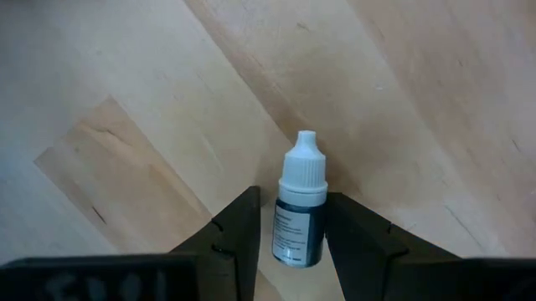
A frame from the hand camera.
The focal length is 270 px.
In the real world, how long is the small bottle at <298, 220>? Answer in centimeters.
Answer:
I'd guess 4.9 centimeters.
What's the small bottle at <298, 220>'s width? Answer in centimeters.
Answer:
About 1.7 centimeters across.
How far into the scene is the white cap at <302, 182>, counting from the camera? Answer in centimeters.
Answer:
About 9.3 centimeters from the camera.
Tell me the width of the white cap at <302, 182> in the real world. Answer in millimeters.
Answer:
Approximately 15 millimeters.
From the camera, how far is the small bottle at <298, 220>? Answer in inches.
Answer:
I'd estimate 3.7 inches.
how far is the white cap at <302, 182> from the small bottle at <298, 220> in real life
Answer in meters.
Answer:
About 0.013 meters.
